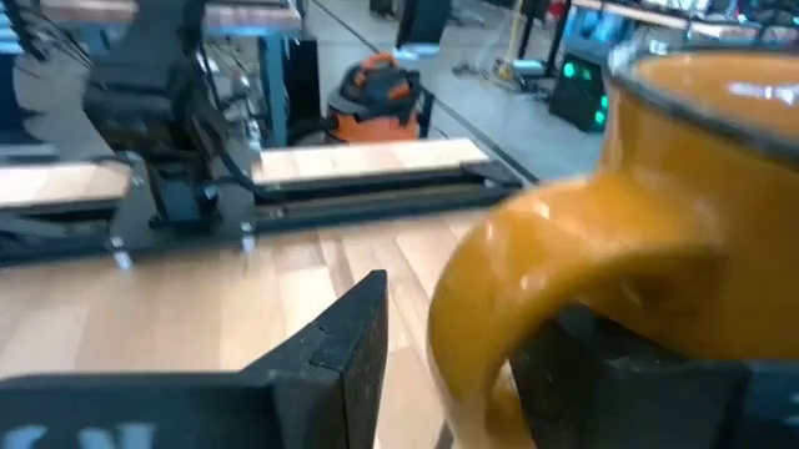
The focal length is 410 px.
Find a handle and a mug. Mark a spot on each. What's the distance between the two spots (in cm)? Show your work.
Handle: pixel (592, 232), depth ≈ 7.0 cm
Mug: pixel (656, 241), depth ≈ 6.7 cm
Gap in the image plane ≈ 0.9 cm
Depth gap = 7.0 - 6.7 = 0.3 cm
Distance = √(gap in the image plane² + depth gap²) = √(0.9² + 0.3²) = 0.9 cm
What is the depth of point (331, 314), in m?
0.078
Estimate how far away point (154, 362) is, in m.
0.284
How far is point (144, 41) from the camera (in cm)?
31.1
